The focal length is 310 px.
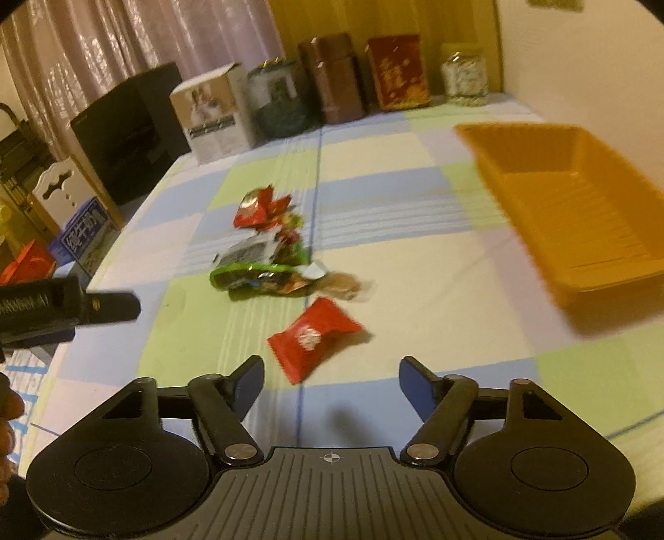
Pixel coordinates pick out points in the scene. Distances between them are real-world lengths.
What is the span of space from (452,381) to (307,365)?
14.8 cm

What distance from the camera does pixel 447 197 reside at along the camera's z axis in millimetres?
332

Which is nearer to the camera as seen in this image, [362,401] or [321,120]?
[362,401]

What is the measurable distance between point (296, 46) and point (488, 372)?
69.2 centimetres

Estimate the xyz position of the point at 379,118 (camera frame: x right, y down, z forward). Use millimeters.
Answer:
(100, -339, 552)

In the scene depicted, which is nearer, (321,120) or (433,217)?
(433,217)

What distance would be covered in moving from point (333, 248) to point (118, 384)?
10.56 inches

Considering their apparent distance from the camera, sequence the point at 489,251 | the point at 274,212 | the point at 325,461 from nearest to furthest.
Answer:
the point at 325,461 < the point at 489,251 < the point at 274,212

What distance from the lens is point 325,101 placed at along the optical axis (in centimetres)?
54.3

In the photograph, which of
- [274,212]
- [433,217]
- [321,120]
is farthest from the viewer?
[321,120]

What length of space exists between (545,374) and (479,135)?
0.28 metres

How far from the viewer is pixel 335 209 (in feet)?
1.20

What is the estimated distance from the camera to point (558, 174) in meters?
0.32

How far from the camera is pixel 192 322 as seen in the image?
291mm

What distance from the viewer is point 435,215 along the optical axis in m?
0.31

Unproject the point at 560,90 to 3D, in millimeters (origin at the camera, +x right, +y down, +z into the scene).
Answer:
(416, -356, 356)

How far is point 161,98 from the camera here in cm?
68.6

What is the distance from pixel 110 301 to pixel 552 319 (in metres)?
0.31

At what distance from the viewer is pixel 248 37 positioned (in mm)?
1052

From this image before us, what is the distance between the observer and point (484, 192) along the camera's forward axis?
0.32 m

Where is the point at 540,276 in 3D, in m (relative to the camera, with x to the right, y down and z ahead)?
(0.183, -0.010, 0.226)

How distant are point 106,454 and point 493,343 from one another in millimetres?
229

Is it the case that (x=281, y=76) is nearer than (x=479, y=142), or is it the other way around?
(x=479, y=142)
